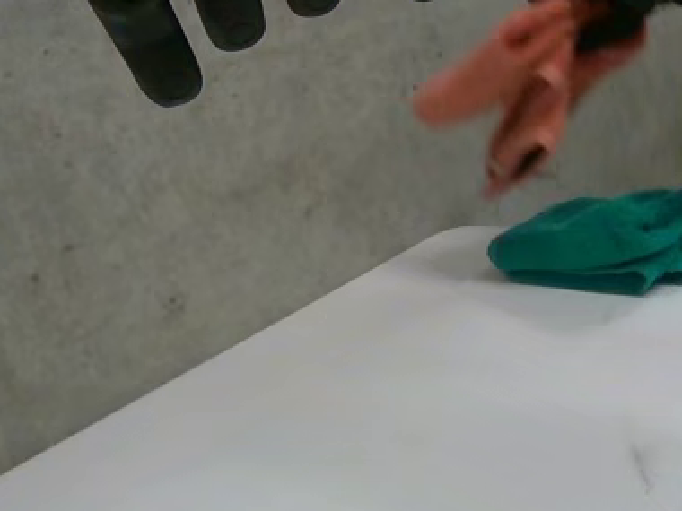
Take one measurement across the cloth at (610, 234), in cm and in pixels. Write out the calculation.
Actual span ≈ 9.0 cm
Endpoints: (607, 200), (617, 293)
Apparent span = √((617 − 607)² + (293 − 200)²) = 94 px
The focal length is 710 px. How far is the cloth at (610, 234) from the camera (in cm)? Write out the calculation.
Depth = focal length × actual span ÷ apparent span = 710 × 9.0 ÷ 94 = 68.0 cm
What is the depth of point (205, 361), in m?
0.771
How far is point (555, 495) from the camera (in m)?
0.428
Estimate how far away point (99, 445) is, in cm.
63.4
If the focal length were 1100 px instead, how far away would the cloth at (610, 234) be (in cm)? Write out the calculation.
Depth = focal length × actual span ÷ apparent span = 1100 × 9.0 ÷ 94 = 105.3 cm
